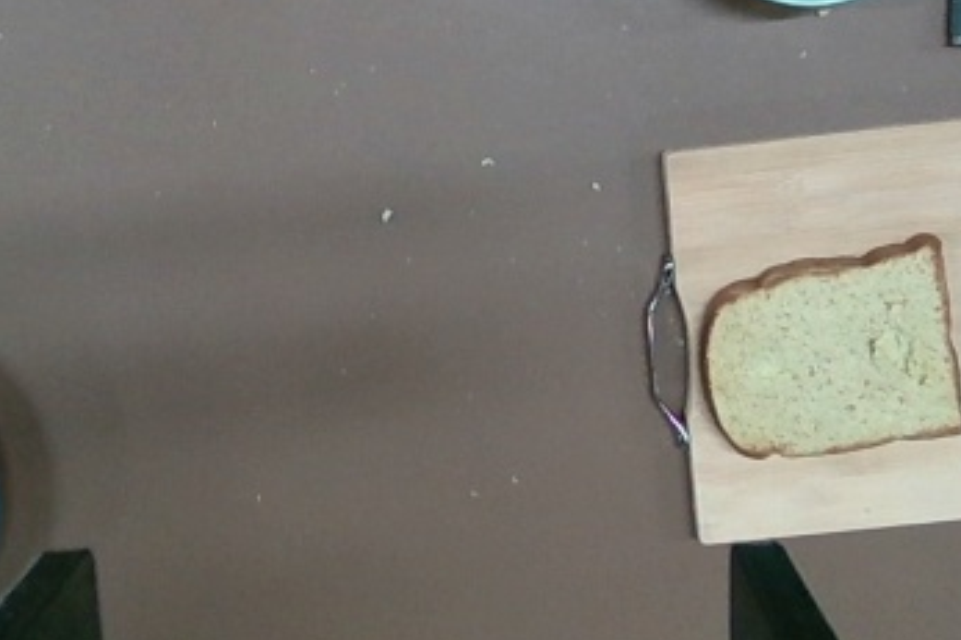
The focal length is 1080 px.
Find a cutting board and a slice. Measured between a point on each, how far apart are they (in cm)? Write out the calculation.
Cutting board: at (749, 209), depth ≈ 60.7 cm
Slice: at (829, 356), depth ≈ 61.6 cm
Offset in the image plane ≈ 9.8 cm
Depth offset = 61.6 - 60.7 = 0.9 cm
Straight-line distance = sqrt(offset in the image plane^2 + depth offset^2) = sqrt(9.8^2 + 0.9^2) = 9.8 cm
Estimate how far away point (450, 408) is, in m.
0.639
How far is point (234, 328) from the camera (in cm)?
63.6
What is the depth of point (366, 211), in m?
0.624
